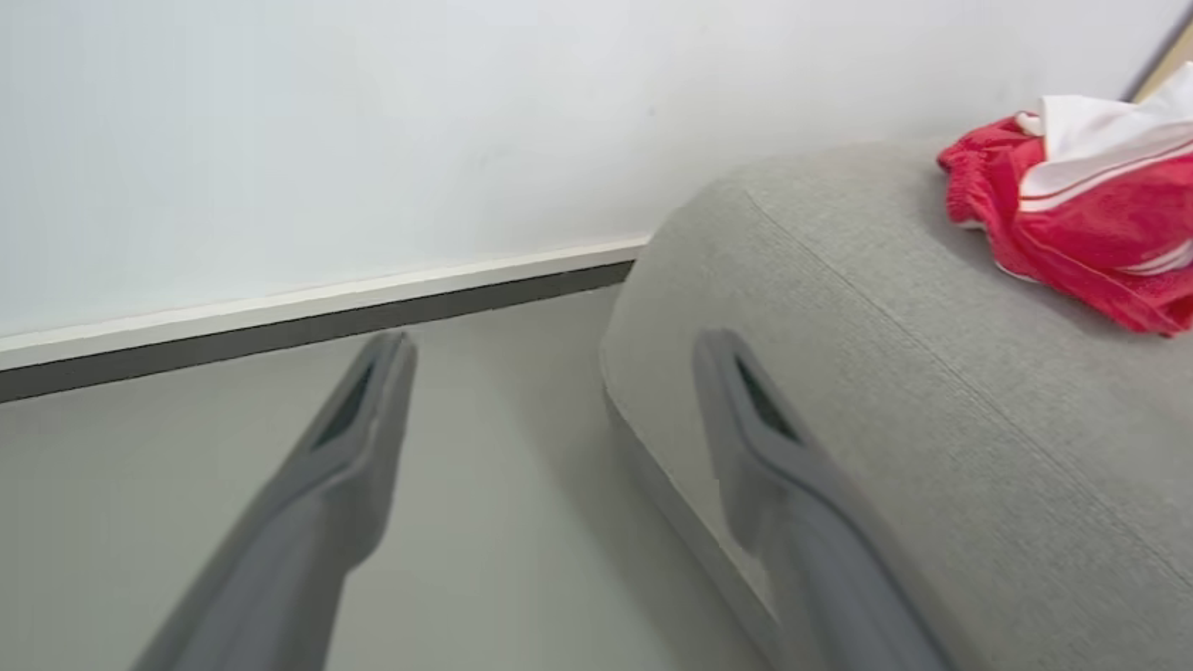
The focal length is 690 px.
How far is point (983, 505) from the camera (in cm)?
36.4
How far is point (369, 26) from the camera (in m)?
0.54
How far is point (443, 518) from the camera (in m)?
0.60
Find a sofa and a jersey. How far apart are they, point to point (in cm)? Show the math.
Sofa: pixel (1049, 491), depth ≈ 35.0 cm
Jersey: pixel (1132, 207), depth ≈ 38.5 cm
Difference across the image ≈ 17.0 cm
Depth difference = 38.5 - 35.0 = 3.5 cm
Distance = √(difference across the image² + depth difference²) = √(17.0² + 3.5²) = 17.4 cm
